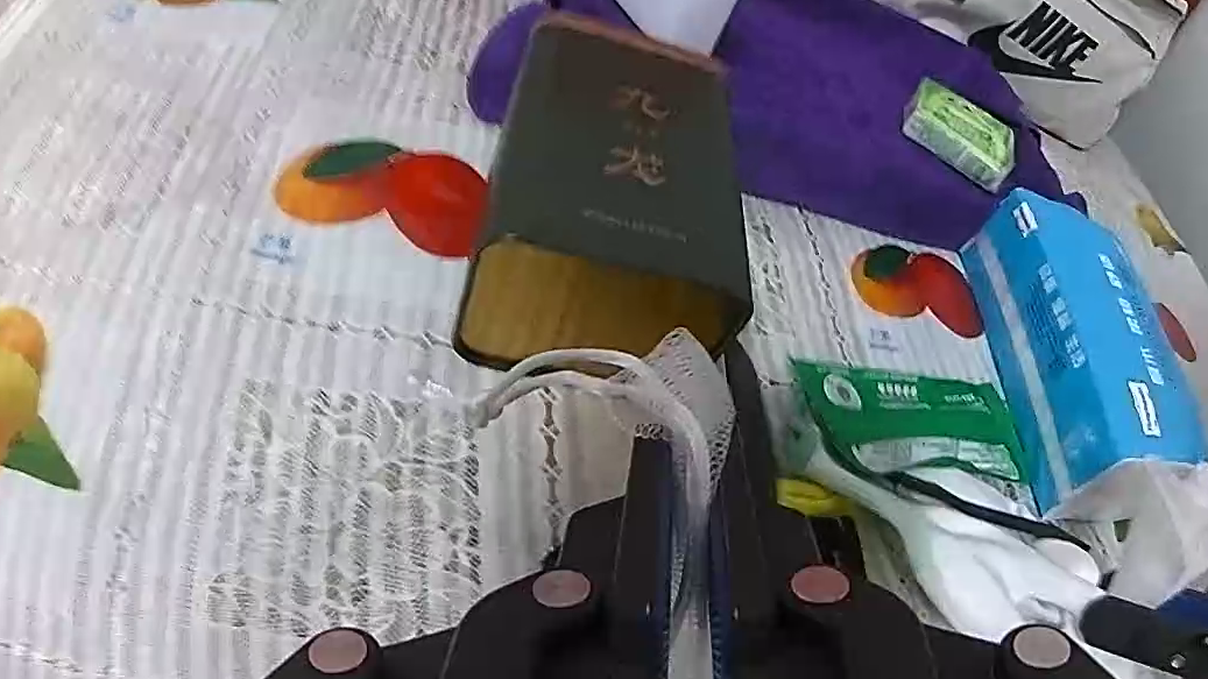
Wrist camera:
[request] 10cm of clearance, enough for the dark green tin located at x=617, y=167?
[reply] Yep.
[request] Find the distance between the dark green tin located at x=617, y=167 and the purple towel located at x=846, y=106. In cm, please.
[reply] 24.6
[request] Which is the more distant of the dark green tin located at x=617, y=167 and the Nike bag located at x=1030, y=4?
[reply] Nike bag
